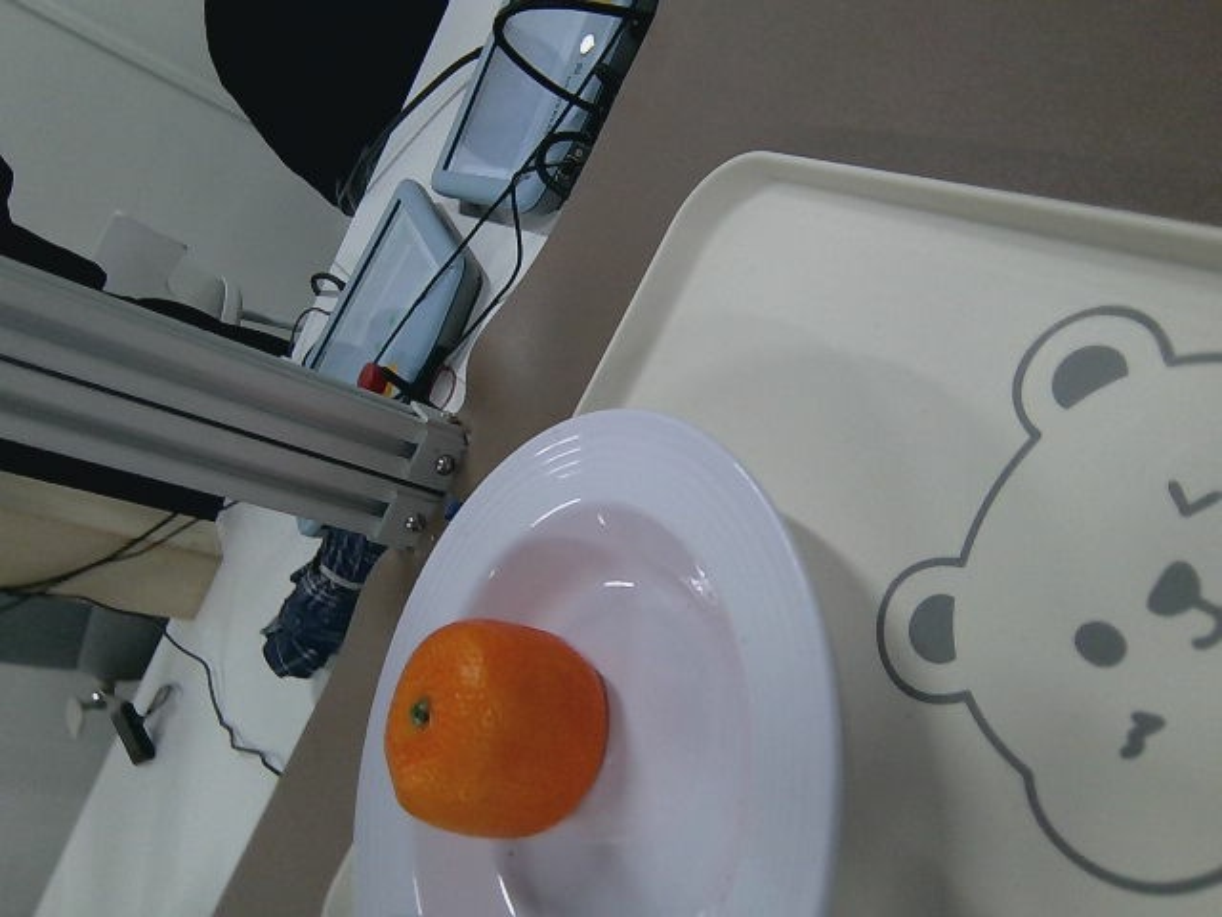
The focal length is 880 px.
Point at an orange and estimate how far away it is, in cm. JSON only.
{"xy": [499, 707], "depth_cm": 27.2}
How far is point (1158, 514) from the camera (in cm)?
18.7
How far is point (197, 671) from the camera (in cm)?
100.1
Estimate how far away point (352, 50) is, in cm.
125.2
